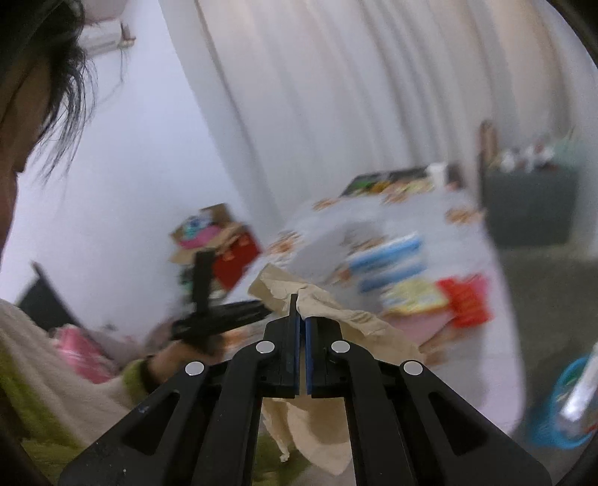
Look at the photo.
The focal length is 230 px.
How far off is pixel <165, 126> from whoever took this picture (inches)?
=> Roughly 47.3 inches.
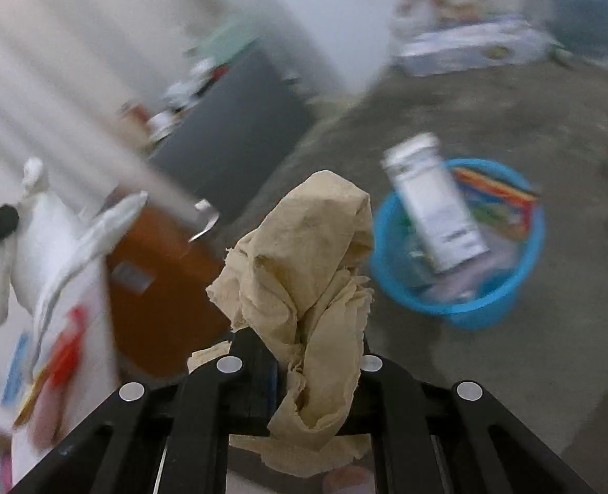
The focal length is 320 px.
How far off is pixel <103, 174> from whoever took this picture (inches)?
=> Roughly 39.8 inches.
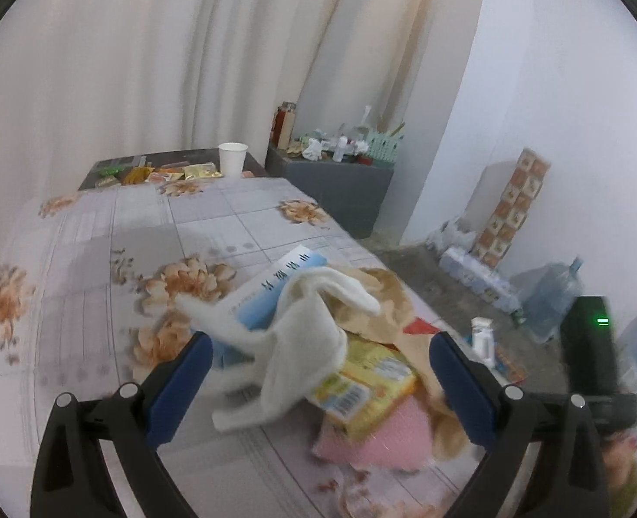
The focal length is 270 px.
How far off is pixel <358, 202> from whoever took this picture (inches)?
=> Roughly 46.7 inches.
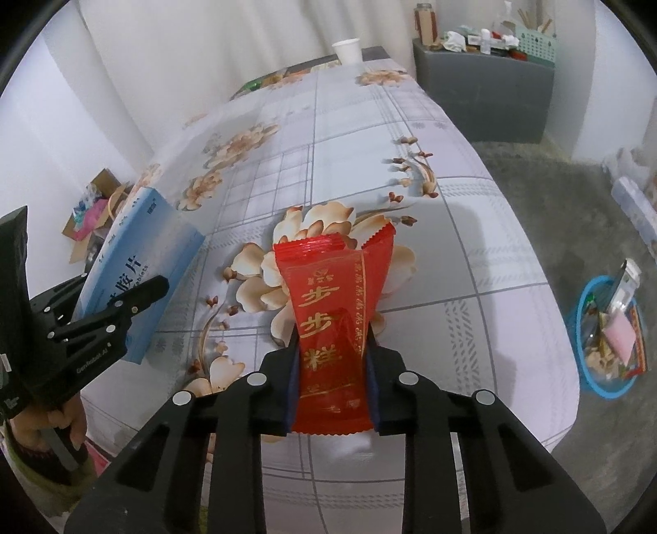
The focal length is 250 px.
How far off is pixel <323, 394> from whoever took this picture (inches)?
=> Roughly 3.8 inches.
